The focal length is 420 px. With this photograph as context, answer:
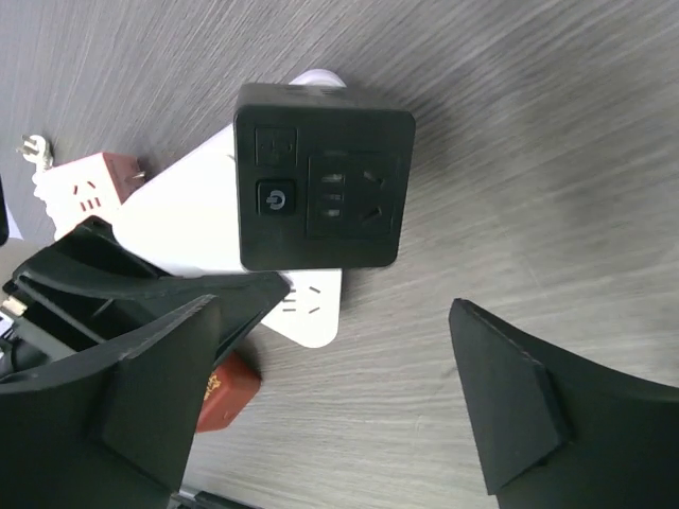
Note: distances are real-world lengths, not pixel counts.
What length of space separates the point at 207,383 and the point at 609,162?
6.32 inches

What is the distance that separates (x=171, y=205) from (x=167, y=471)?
0.425ft

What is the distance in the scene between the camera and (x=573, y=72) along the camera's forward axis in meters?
0.148

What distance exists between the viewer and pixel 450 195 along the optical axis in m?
0.195

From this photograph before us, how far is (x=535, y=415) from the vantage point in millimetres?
83

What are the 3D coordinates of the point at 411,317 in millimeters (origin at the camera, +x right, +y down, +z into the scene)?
(39, 36, 233)

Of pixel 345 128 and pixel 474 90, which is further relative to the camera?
pixel 474 90

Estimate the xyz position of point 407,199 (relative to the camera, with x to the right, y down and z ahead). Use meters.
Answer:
(0.034, -0.027, 0.210)

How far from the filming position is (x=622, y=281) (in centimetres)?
16.0

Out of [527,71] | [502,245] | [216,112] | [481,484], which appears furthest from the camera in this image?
[216,112]

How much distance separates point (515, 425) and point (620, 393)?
3.7cm

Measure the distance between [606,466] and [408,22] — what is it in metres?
0.178

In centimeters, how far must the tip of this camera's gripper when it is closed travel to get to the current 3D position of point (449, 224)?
8.1

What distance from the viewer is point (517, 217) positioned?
0.584 ft

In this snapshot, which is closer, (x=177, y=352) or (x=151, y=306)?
(x=177, y=352)

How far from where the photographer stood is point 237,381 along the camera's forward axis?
1.081 ft

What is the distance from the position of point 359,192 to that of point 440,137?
7.0 cm

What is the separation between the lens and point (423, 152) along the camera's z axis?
0.643 ft

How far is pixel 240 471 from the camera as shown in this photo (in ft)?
1.514

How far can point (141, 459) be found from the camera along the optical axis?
0.090 m

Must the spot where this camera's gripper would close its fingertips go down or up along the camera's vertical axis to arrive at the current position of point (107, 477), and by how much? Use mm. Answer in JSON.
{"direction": "down", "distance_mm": 24}

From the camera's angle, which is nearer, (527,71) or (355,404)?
(527,71)

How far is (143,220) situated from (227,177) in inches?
1.95

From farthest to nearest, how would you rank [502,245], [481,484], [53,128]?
[53,128]
[481,484]
[502,245]

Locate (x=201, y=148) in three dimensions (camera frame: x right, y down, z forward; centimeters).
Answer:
(-6.6, -4.9, 19.4)

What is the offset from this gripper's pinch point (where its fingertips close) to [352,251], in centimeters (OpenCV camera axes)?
(0.7, -1.9, -0.1)

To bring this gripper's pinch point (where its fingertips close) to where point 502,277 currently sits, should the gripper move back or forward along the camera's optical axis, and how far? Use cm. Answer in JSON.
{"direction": "forward", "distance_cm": 4.2}
